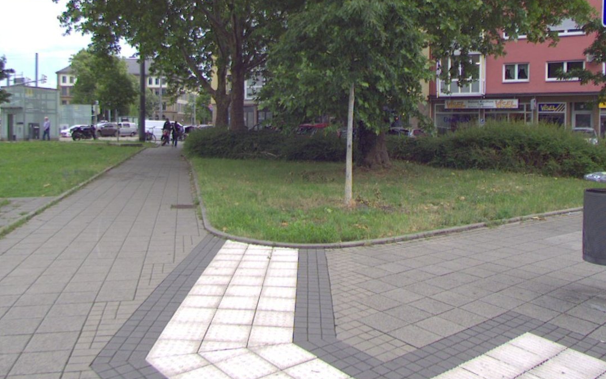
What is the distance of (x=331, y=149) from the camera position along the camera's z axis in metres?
20.7

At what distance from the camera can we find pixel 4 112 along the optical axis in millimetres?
44269

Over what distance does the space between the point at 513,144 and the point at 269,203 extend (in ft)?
34.6

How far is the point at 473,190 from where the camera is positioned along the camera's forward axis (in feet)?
41.8

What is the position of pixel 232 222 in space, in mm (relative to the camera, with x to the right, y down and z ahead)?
(-954, 422, 7668)

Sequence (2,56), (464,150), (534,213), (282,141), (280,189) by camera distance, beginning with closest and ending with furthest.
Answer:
(534,213), (280,189), (464,150), (282,141), (2,56)

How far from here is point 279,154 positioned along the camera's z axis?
21.9 m

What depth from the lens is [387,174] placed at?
1634cm

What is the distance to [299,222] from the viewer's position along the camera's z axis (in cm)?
800

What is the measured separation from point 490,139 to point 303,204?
10.6 m

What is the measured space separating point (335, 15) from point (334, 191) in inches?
158

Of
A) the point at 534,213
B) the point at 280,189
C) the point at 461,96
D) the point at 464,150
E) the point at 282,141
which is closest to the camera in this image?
the point at 534,213

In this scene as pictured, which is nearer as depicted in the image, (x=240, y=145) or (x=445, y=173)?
(x=445, y=173)

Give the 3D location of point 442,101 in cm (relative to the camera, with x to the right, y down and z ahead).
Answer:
(1017, -615, 4041)

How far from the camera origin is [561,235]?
7697 millimetres

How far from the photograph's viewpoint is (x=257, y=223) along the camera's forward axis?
299 inches

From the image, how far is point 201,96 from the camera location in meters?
38.5

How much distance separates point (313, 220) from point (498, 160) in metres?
11.5

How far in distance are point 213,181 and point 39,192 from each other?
4.00 meters

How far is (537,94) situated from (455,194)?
2938 cm

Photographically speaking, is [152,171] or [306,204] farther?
[152,171]

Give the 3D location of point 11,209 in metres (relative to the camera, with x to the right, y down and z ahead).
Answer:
(-4.48, 0.29, 8.65)
